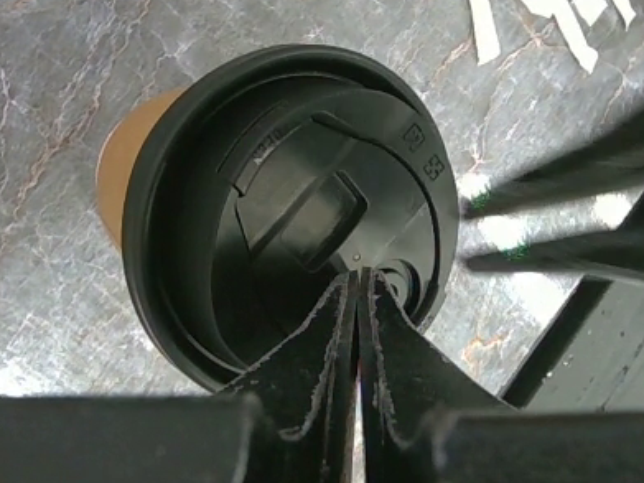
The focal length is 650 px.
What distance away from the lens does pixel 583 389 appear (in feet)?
1.299

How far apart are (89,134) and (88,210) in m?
0.025

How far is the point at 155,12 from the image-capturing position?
215mm

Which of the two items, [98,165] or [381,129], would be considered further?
[98,165]

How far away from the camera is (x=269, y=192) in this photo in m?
0.134

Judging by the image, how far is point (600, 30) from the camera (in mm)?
337

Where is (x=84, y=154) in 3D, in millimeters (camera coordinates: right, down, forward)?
(-77, -29, 214)

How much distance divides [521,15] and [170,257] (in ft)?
0.785

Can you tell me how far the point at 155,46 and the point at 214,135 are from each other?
102 millimetres

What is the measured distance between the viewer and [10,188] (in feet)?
0.673

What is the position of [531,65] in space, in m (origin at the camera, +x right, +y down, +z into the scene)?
(0.105, -0.089, 0.315)

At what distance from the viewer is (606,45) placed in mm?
344

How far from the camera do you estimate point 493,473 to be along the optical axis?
3.2 cm

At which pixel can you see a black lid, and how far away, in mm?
(295, 228), 140 mm

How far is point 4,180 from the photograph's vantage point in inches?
8.01

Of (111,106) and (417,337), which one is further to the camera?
(111,106)

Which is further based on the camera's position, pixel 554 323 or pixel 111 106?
pixel 554 323
